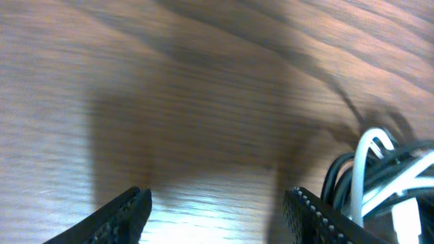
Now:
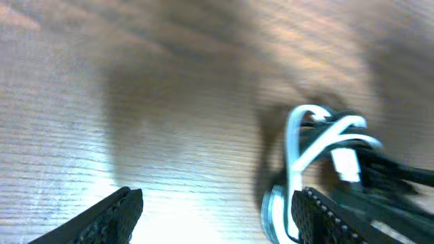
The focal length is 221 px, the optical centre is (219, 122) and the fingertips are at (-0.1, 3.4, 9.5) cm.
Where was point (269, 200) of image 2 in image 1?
out of view
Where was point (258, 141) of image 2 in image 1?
[281, 181]
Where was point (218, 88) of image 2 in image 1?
[232, 106]
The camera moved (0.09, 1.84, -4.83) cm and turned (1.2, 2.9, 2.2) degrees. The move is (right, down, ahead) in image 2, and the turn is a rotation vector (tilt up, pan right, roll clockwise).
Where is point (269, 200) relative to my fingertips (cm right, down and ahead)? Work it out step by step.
Match in image 1: out of view, so can't triangulate
Depth by eye: about 16.3 cm
Right of the camera = (x - centre x) * depth / focal length = (269 - 219) * 16.3 / 221 = 3.7 cm
Down from the camera = (y - centre y) * depth / focal length = (200 - 122) * 16.3 / 221 = 5.8 cm
From the fingertips = (right, down, depth) - fingertips = (3.7, 5.8, 16.3) - (-0.1, 3.4, 9.5) = (3.8, 2.4, 6.8) cm
Between the fingers? no
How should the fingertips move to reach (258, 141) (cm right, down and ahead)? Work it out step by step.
Match in image 1: (281, 181)
Lens distortion: small
With the camera's turn undone = (281, 181) rotated by (-1.2, -2.9, -2.2) degrees = (272, 183)
Disparity in y = 183 - 141 = 42 px
Pixels from centre = 183 - 122 = 61 px
Depth = (focal length * move down - pixels from centre * move ahead) / disparity = (221 * 1.84 - 61 * (-4.83)) / 42 = (406.64 - (-294.63)) / 42 = 701.27 / 42 = 16.7 cm
Right of the camera = (x - centre x) * depth / focal length = (258 - 219) * 16.7 / 221 = 2.9 cm
Down from the camera = (y - centre y) * depth / focal length = (141 - 122) * 16.7 / 221 = 1.4 cm
From the fingertips = (right, down, depth) - fingertips = (2.9, 1.4, 16.7) - (-0.1, 3.4, 9.5) = (3.0, -2.0, 7.2) cm
Between the fingers? no
